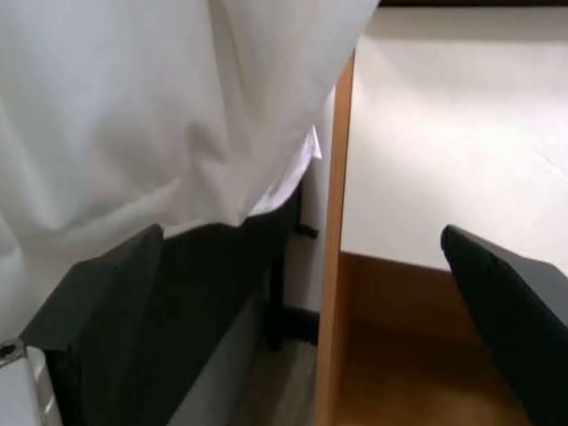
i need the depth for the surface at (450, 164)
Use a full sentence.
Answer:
In camera coordinates, the surface at (450, 164) has a depth of 26.3 cm.
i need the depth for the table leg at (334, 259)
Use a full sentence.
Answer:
In camera coordinates, the table leg at (334, 259) has a depth of 30.8 cm.
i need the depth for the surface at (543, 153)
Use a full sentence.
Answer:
In camera coordinates, the surface at (543, 153) has a depth of 24.4 cm.
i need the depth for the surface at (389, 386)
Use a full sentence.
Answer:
In camera coordinates, the surface at (389, 386) has a depth of 50.3 cm.
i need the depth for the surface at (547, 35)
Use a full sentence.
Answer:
In camera coordinates, the surface at (547, 35) has a depth of 23.1 cm.
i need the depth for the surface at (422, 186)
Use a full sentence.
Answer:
In camera coordinates, the surface at (422, 186) has a depth of 27.1 cm.
